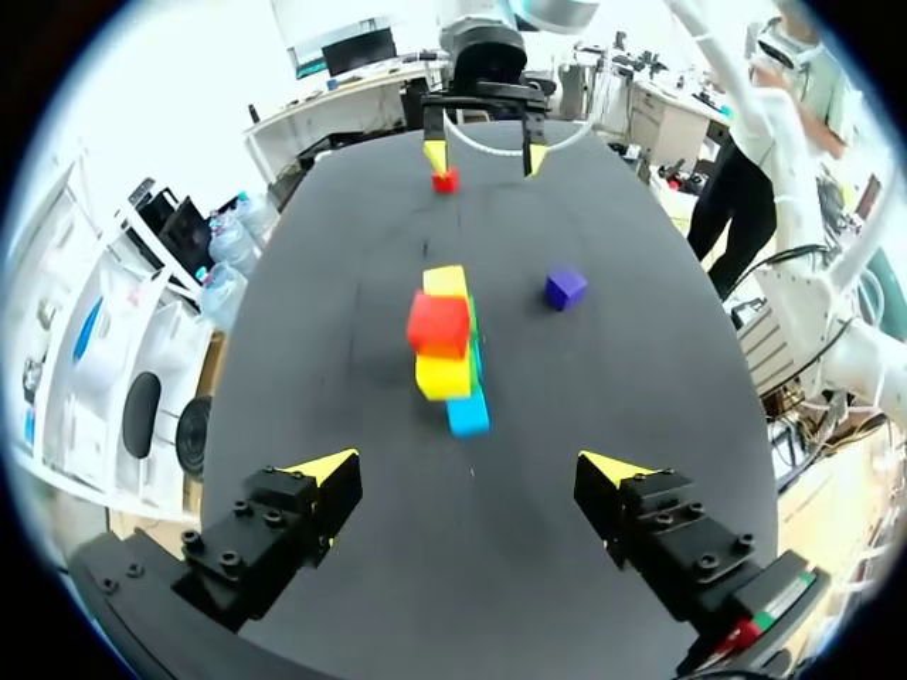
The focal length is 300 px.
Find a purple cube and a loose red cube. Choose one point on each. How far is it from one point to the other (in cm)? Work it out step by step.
Purple cube: pixel (564, 289), depth ≈ 27.9 cm
Loose red cube: pixel (444, 182), depth ≈ 40.7 cm
Offset across the image ≈ 23.5 cm
Depth offset = 40.7 - 27.9 = 12.8 cm
Straight-line distance = sqrt(offset across the image^2 + depth offset^2) = sqrt(23.5^2 + 12.8^2) = 26.8 cm
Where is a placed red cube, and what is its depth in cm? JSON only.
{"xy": [438, 323], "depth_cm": 16.8}
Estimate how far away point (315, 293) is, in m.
0.351
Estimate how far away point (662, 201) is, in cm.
138.7
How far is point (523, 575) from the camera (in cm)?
18.8
